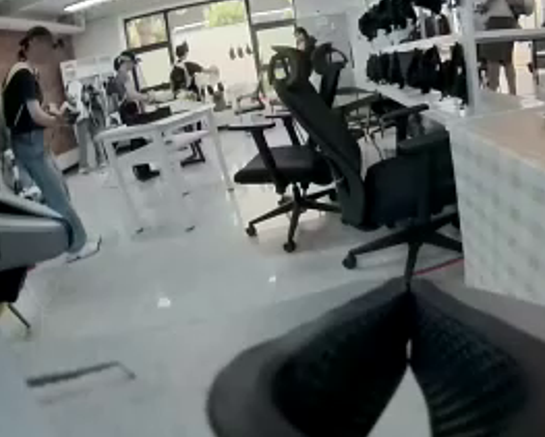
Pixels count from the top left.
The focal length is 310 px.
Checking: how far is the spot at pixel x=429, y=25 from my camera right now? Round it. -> 129cm.
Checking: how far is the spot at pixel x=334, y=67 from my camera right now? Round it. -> 152cm.
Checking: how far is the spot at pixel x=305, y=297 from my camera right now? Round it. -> 145cm.
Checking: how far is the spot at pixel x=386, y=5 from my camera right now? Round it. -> 160cm.
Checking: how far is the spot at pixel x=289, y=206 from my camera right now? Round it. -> 208cm.
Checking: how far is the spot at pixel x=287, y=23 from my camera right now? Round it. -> 443cm.
